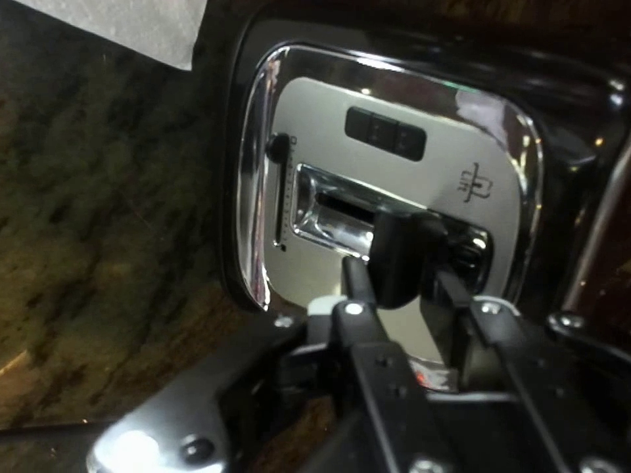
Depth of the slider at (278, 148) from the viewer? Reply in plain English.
In camera coordinates, the slider at (278, 148) has a depth of 0.217 m.
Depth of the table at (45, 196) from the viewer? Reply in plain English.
In camera coordinates, the table at (45, 196) has a depth of 0.205 m.
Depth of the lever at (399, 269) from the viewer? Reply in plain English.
In camera coordinates, the lever at (399, 269) has a depth of 0.163 m.
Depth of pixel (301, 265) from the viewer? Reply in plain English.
In camera coordinates, pixel (301, 265) has a depth of 0.226 m.
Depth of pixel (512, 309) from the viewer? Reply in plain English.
In camera coordinates, pixel (512, 309) has a depth of 0.130 m.
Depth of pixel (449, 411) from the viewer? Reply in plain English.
In camera coordinates, pixel (449, 411) has a depth of 0.093 m.
